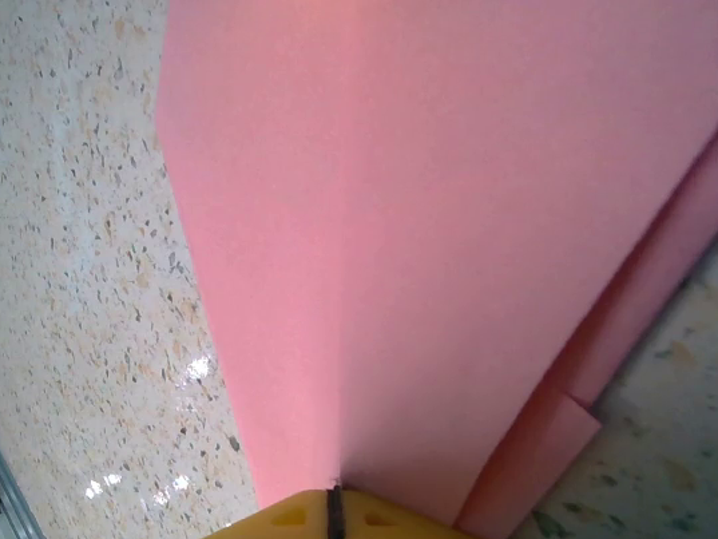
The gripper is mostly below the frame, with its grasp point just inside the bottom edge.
Estimate how far the paper located at x=437, y=228 sits to the left or right of the gripper tips. Reply in plain English. About 12 millimetres to the right, I think.
In this picture, how far from the camera is the paper located at x=437, y=228? Reply in plain English. It's about 67 millimetres away.
Vertical misalignment, gripper frame, to the paper located at x=437, y=228: how much and which way? Reply in plain English. 54 millimetres up relative to the gripper axis.
